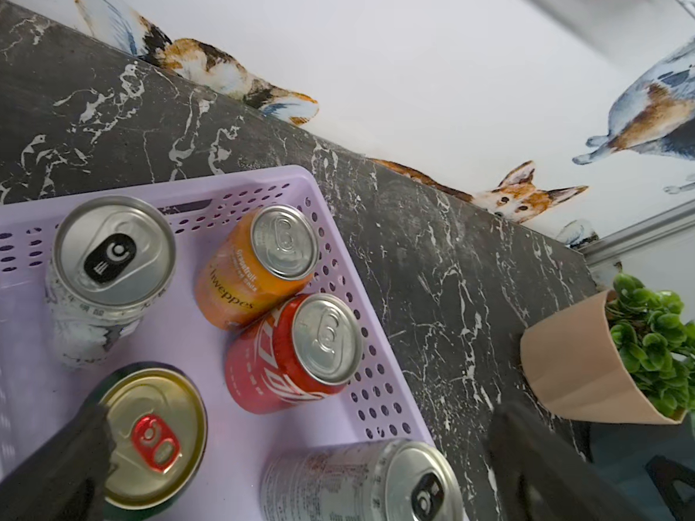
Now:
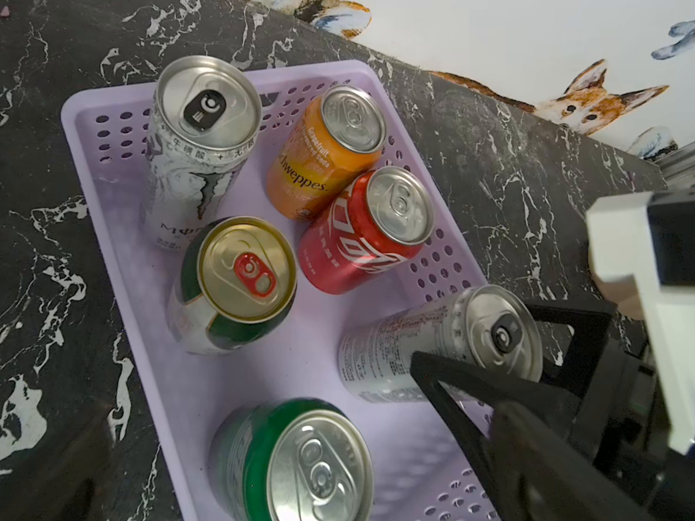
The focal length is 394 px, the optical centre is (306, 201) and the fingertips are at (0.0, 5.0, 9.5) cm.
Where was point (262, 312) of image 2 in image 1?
[161, 489]
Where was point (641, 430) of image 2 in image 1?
out of view
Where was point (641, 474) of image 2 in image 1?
out of view
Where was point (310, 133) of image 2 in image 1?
[239, 255]
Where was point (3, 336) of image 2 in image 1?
out of view
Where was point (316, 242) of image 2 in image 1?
[241, 363]
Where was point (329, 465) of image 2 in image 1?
out of view
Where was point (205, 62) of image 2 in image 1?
[118, 200]
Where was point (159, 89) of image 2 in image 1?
[60, 232]
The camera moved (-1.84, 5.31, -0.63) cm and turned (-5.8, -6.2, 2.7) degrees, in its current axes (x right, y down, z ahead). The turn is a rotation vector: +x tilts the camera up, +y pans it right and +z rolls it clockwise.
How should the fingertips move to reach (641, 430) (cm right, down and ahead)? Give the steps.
In image 1: out of view, so can't triangulate
Depth by eye ≈ 16.3 cm
Right of the camera ≈ 13.9 cm
Down from the camera ≈ 8.9 cm
Offset = (right, down, depth) - fingertips = (13.9, 8.9, 16.3) - (0.0, 5.0, 9.5) = (13.9, 3.9, 6.8) cm
If I closed now, would that point be between the fingertips? no
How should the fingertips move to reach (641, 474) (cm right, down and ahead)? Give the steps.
In image 1: out of view, so can't triangulate
Depth by eye ≈ 15.2 cm
Right of the camera ≈ 13.0 cm
Down from the camera ≈ 9.9 cm
Offset = (right, down, depth) - fingertips = (13.0, 9.9, 15.2) - (0.0, 5.0, 9.5) = (13.0, 4.9, 5.7) cm
If I closed now, would that point be between the fingertips? no
